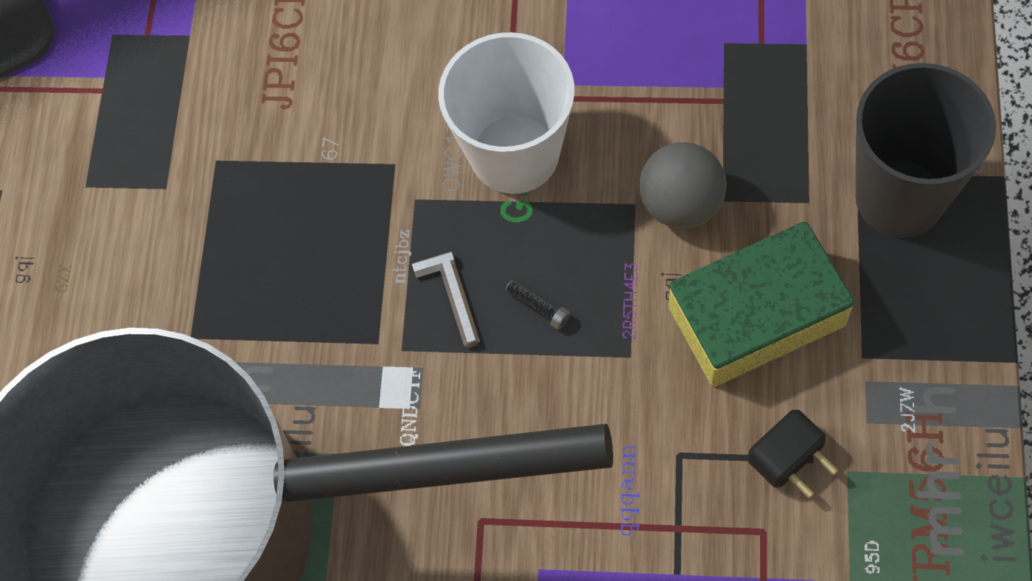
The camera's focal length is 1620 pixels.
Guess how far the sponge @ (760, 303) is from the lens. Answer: 908 millimeters.
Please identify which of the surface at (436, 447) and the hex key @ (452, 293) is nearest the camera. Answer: The surface at (436, 447).
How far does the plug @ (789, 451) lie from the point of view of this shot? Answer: 889 millimeters.
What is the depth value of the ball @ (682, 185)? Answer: 927 millimeters.
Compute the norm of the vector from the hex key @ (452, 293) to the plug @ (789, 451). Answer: 216 millimeters.
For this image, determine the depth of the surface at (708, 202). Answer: 933 millimeters.
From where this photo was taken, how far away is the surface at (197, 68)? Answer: 1034 millimeters.
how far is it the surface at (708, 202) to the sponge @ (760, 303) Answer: 68 millimeters.
